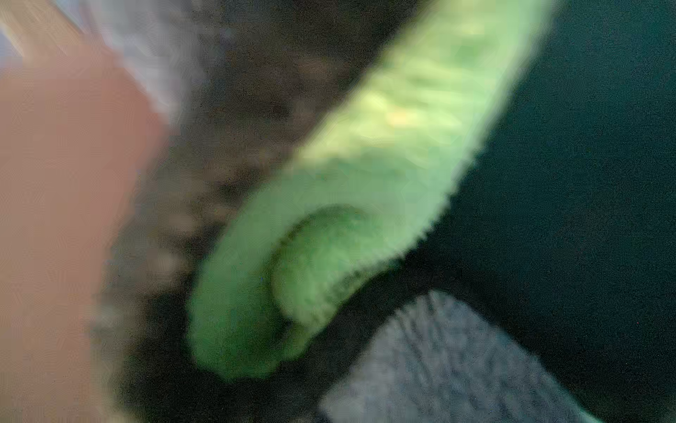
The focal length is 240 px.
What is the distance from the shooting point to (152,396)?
2.56 inches

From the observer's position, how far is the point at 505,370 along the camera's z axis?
66 mm

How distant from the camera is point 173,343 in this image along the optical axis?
0.07 metres
